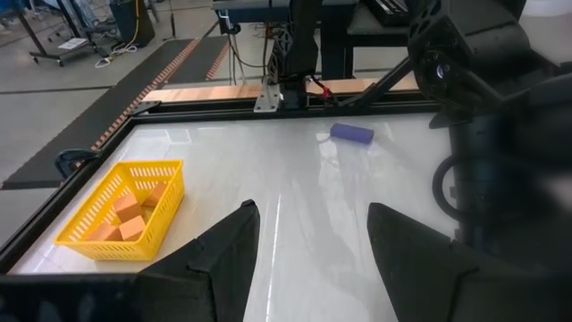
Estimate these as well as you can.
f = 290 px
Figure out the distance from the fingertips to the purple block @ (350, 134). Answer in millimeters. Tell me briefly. Around 447 millimetres to the purple block @ (350, 134).
